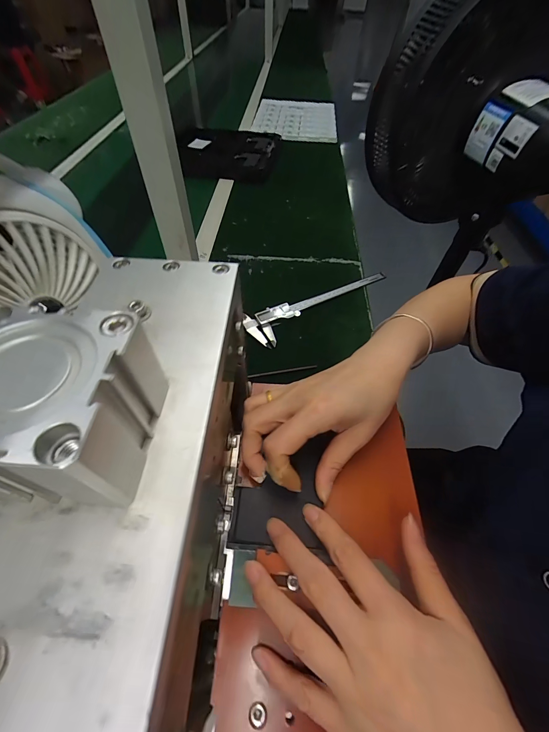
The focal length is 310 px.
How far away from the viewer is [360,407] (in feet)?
0.69

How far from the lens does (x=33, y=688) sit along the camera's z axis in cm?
7.8

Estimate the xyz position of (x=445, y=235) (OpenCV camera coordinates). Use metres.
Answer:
(0.324, -0.248, 0.582)

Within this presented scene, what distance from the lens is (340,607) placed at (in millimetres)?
167

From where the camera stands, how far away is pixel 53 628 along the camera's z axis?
3.32 inches

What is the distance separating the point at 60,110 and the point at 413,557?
155.6 centimetres

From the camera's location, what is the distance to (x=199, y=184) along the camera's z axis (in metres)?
0.78

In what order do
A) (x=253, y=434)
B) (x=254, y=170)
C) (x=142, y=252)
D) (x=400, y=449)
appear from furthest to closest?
(x=254, y=170)
(x=142, y=252)
(x=400, y=449)
(x=253, y=434)

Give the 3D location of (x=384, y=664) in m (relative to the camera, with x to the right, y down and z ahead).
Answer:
(0.054, 0.145, 0.150)

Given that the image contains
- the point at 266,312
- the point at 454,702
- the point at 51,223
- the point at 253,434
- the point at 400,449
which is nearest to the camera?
the point at 454,702

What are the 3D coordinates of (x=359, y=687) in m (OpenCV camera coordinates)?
(0.042, 0.158, 0.151)

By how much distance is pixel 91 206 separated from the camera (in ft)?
2.02

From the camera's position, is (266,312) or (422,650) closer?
(422,650)

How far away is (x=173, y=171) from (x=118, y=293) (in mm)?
321

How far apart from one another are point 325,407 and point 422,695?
0.15 metres

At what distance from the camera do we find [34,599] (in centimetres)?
8.8

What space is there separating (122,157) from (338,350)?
50.3cm

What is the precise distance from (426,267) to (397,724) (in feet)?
2.18

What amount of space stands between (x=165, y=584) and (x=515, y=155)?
58.4 cm

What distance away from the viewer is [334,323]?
19.85 inches

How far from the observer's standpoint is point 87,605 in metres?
0.09

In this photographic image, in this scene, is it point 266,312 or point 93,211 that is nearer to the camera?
point 266,312

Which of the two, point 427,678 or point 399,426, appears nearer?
point 427,678
